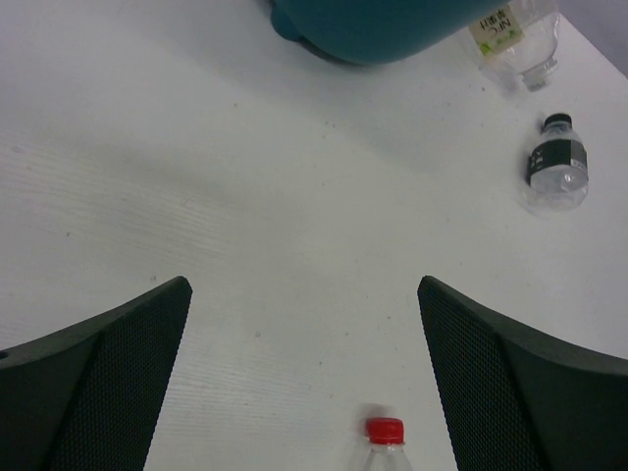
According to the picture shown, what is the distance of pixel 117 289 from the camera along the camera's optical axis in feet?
0.86

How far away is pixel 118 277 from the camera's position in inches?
10.40

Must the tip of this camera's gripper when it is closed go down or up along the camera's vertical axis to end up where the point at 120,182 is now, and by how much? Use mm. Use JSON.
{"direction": "up", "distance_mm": 65}

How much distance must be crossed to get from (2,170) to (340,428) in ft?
1.06

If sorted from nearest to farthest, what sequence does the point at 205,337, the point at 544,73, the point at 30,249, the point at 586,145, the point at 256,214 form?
the point at 30,249 < the point at 205,337 < the point at 256,214 < the point at 544,73 < the point at 586,145

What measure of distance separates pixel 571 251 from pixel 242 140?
490mm

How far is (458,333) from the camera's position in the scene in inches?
3.73

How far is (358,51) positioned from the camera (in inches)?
12.87

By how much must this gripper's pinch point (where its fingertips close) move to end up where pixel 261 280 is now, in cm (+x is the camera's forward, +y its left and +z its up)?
(16.7, 4.0, -1.0)

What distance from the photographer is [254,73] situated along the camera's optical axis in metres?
0.33

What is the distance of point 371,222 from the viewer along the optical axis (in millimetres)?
373

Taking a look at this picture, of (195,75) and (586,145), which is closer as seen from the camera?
(195,75)

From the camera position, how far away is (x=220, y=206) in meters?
0.30

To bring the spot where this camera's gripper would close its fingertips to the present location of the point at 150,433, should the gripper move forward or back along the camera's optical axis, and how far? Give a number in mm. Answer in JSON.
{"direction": "back", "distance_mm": 26}

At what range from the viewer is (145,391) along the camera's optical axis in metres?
0.12

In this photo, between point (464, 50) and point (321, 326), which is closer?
point (321, 326)

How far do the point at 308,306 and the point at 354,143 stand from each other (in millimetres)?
161

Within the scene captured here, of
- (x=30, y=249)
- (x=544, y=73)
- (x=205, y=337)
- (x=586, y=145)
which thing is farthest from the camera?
(x=586, y=145)

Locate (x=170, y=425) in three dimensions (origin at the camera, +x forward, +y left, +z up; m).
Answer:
(0.273, 0.108, -0.135)

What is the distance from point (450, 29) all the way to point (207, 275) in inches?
10.59

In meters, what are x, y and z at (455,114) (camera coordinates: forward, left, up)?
(0.443, -0.158, 0.145)

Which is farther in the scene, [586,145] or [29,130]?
[586,145]

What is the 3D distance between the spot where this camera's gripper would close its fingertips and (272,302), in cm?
17.5

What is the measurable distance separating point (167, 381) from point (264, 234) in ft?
0.63

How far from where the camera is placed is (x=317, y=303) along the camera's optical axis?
338 millimetres

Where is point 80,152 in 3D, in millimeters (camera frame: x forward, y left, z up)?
(259, 164, 59)

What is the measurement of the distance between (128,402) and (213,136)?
0.770 ft
